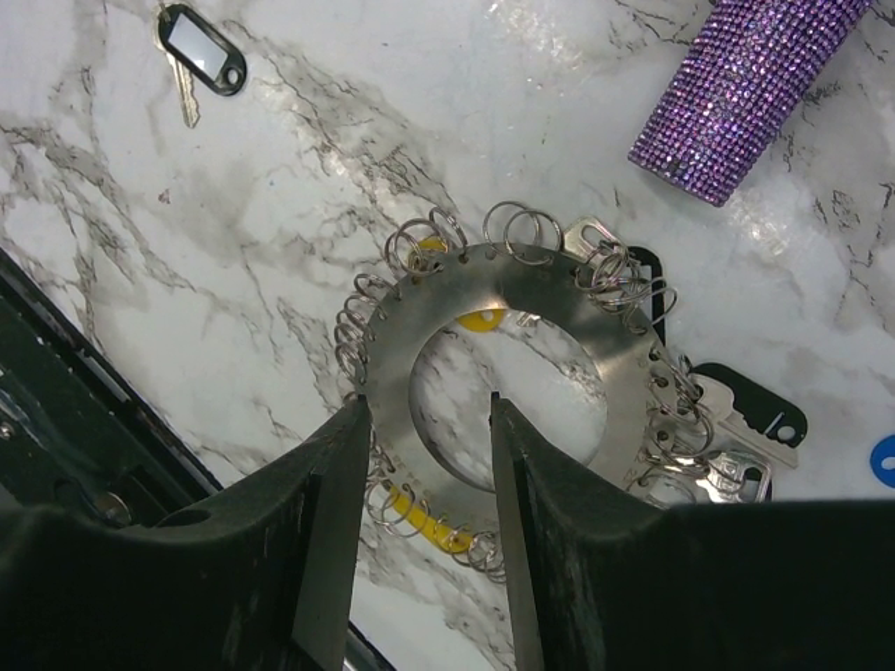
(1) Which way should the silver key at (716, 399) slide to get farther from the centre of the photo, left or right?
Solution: Right.
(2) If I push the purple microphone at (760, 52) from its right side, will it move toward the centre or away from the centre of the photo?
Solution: Toward the centre.
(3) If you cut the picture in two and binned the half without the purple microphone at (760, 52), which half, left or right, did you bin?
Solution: Left.
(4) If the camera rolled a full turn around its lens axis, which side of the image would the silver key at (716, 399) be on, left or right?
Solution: Right.
